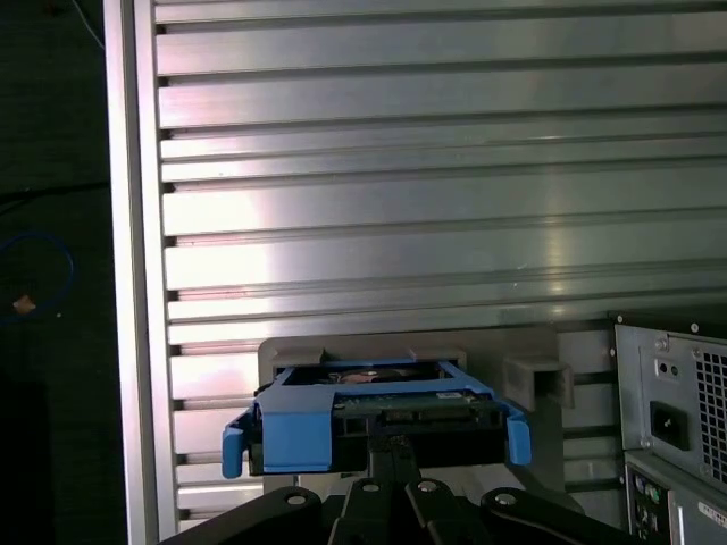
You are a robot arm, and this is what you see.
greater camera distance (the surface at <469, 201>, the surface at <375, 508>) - The surface at <469, 201>
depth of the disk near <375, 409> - 7.0 inches
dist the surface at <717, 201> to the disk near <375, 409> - 12.9 inches
